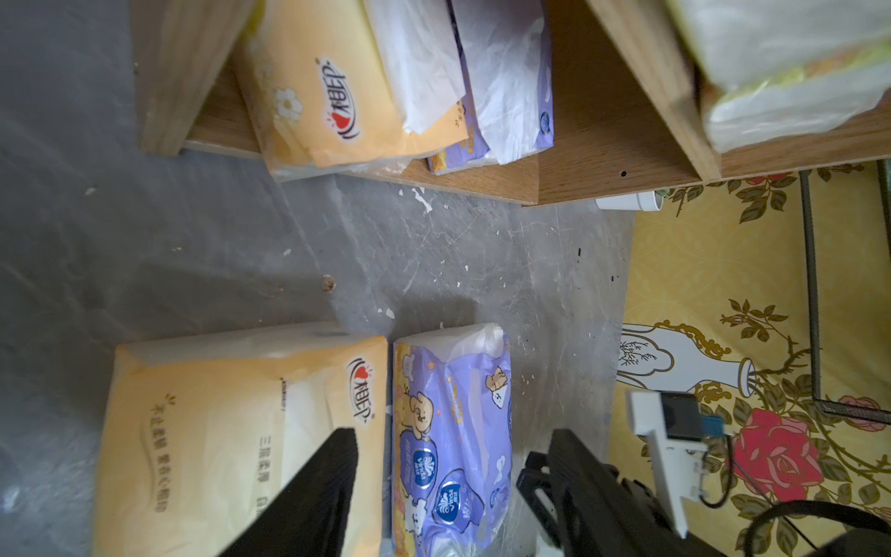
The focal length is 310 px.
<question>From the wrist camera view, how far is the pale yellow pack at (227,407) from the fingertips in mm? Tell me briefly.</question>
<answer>It's 80 mm.</answer>
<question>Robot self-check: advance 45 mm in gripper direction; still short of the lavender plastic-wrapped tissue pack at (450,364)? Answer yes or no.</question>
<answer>Yes</answer>
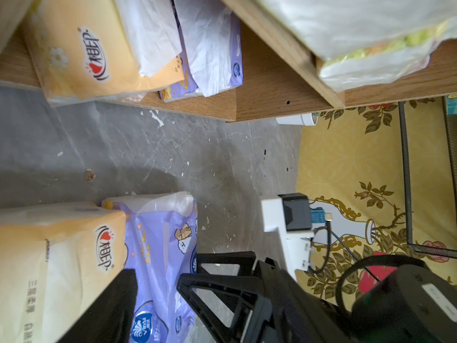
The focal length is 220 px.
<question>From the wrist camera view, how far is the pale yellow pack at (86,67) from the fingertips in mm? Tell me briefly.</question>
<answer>It's 125 mm.</answer>
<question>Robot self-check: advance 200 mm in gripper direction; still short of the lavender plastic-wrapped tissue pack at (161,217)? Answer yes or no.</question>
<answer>No</answer>
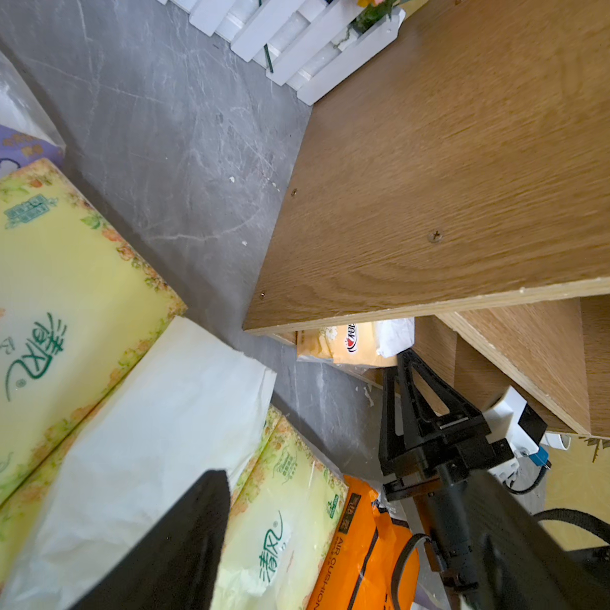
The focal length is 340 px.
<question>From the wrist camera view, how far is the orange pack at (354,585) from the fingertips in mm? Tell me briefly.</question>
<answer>It's 187 mm.</answer>
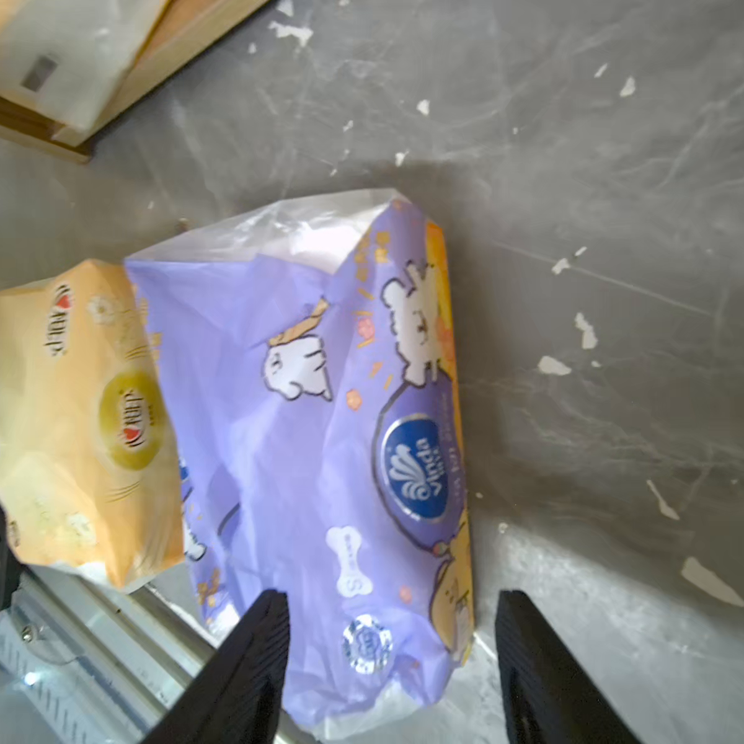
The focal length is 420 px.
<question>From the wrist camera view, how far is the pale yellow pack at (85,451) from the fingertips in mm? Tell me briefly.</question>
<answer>It's 138 mm.</answer>
